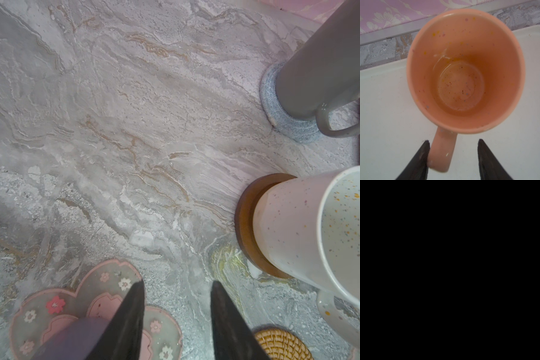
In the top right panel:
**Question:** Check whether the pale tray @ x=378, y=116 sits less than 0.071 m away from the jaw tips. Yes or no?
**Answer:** no

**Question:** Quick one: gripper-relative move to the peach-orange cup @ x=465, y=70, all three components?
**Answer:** right by 0.021 m, up by 0.039 m and forward by 0.091 m

